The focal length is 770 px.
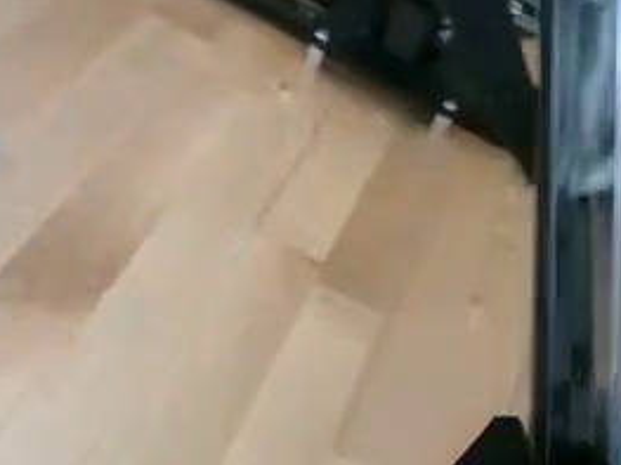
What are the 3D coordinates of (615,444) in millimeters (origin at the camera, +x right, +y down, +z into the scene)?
(32, 22, 74)

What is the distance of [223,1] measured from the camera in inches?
24.39

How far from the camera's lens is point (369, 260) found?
1.621 feet

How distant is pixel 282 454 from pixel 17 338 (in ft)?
0.458

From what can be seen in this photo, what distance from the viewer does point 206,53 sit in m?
0.575

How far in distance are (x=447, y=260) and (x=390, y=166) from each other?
8.6 centimetres

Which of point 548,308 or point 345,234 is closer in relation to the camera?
point 548,308

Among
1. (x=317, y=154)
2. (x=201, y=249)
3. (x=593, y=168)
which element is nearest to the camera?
(x=593, y=168)

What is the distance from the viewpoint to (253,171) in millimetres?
516

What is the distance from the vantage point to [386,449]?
1.342 ft

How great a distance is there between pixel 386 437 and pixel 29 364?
0.182 m

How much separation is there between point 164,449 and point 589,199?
338mm

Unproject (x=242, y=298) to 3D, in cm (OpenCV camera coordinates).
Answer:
(-3.7, 3.8, 44.9)

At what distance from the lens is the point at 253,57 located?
58.8 cm

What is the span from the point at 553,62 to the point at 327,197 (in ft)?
1.461

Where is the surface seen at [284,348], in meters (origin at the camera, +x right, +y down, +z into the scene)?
(-0.013, 0.065, 0.434)

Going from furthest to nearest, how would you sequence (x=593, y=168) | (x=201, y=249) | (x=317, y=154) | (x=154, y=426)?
(x=317, y=154) → (x=201, y=249) → (x=154, y=426) → (x=593, y=168)

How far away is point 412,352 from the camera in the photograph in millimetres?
458

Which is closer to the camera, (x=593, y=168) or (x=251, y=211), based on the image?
(x=593, y=168)

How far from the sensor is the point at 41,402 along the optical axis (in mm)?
379

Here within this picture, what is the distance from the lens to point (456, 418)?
435 mm

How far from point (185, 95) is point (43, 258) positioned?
163 mm

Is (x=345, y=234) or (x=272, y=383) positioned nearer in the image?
(x=272, y=383)
